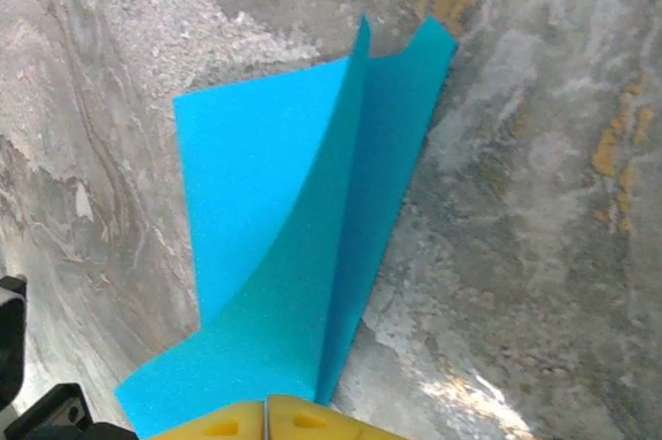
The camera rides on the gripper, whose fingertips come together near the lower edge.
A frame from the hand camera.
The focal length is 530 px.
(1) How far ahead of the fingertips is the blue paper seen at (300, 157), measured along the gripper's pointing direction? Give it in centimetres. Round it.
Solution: 5
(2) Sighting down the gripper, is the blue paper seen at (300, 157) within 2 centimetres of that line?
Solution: no
